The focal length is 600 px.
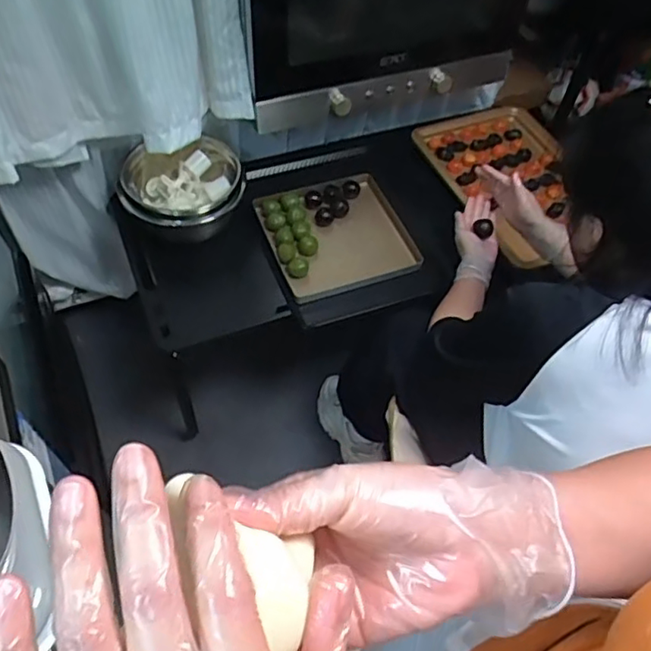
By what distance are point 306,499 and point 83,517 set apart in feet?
0.265

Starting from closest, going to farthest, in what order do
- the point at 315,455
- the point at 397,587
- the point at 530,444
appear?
1. the point at 397,587
2. the point at 530,444
3. the point at 315,455

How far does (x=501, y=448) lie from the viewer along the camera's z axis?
0.924 m

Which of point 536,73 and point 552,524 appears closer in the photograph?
point 552,524

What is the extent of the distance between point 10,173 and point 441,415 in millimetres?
888

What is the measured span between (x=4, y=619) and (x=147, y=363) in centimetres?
153.3

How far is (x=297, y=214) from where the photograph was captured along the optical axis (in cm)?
135.8

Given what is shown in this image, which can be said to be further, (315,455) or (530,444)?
(315,455)

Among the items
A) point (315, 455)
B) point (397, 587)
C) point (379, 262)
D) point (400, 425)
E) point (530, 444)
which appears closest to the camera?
point (397, 587)

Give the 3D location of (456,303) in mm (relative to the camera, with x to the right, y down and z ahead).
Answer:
(250, -41, 1135)

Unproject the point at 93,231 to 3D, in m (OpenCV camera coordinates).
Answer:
(-0.577, -0.233, 1.483)

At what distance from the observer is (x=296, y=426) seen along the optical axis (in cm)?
156.2

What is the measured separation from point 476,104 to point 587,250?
3.640 ft

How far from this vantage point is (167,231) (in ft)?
4.126

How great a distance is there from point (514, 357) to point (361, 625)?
25.16 inches

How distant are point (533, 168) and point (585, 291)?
860 mm

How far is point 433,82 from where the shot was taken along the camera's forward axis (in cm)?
141.6

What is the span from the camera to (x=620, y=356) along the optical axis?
725 mm

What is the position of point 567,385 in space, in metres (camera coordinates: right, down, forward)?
(0.306, 0.075, 0.754)

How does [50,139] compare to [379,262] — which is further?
[379,262]

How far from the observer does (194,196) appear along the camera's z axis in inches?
52.03

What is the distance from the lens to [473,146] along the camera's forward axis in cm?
158.9

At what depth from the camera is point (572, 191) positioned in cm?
72.6
